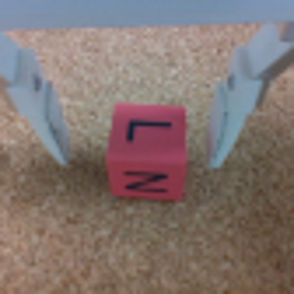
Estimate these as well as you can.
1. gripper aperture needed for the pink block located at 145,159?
Around 3.2 centimetres across.
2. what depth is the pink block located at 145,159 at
15.7 centimetres or so.
